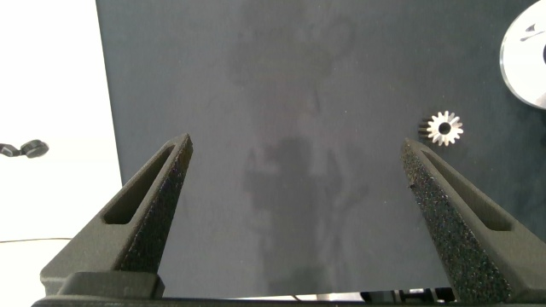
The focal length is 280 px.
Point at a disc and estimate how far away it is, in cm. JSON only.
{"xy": [524, 42], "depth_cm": 33.7}
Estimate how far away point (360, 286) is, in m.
0.388
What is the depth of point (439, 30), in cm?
35.0
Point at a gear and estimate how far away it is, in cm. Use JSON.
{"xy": [442, 130], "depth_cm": 34.6}
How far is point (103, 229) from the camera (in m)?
0.073
